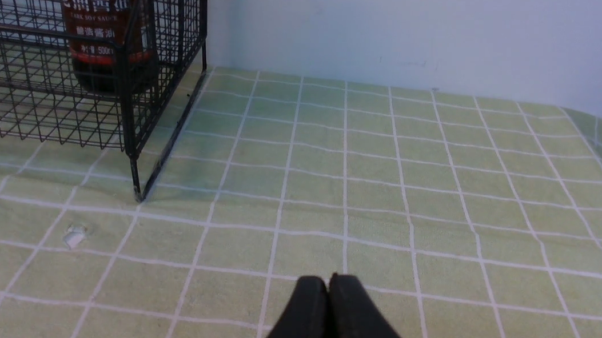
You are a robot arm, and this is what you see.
[INFO] additional distance the spot at (553, 45) beyond the spot at (510, 313): 0.231 m
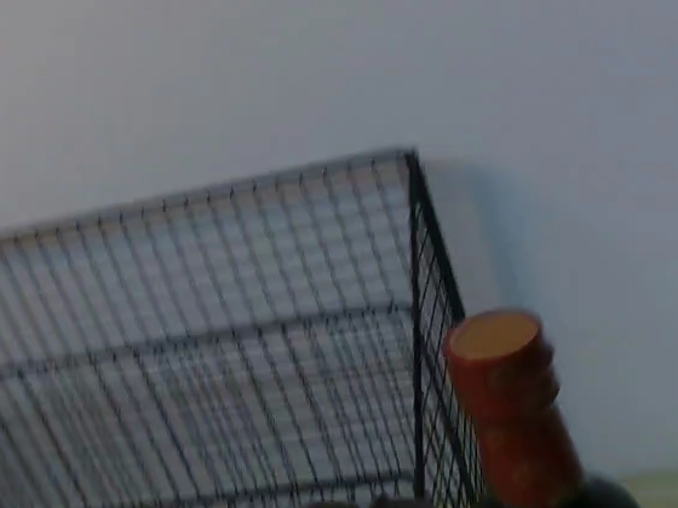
[INFO] additional distance the spot at (314, 486) beyond the spot at (189, 7): 0.114 m
